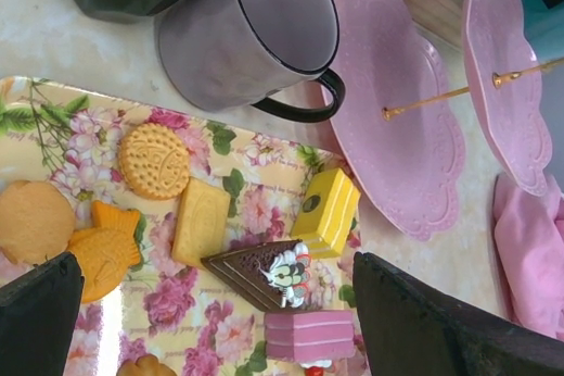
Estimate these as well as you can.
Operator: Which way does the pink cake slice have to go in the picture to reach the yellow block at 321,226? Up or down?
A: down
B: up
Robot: B: up
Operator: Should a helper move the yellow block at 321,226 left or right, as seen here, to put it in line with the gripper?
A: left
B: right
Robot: A: left
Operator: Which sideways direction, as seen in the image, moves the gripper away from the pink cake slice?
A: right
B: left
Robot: B: left
